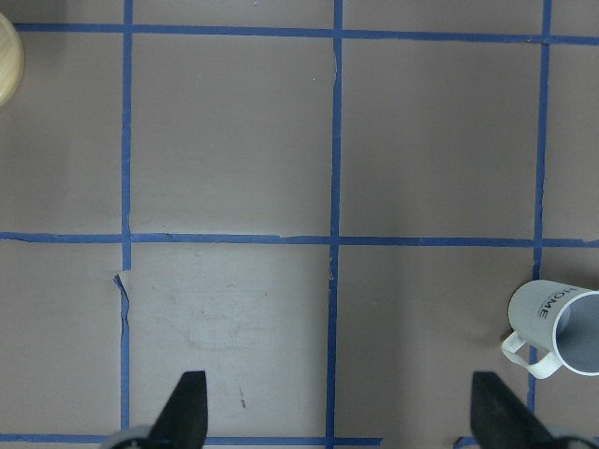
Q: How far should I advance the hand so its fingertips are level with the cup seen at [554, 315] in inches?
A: 10.2 in
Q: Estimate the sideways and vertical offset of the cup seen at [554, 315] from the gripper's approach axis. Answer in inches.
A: right 9.1 in, then down 2.3 in
